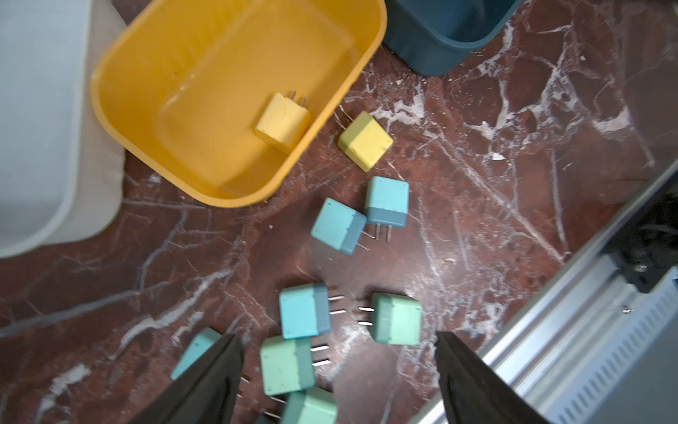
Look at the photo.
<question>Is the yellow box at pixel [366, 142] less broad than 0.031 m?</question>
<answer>No.</answer>
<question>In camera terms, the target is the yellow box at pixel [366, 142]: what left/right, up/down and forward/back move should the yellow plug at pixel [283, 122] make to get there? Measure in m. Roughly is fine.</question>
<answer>Right: 0.08 m, down: 0.01 m, forward: 0.01 m.</answer>
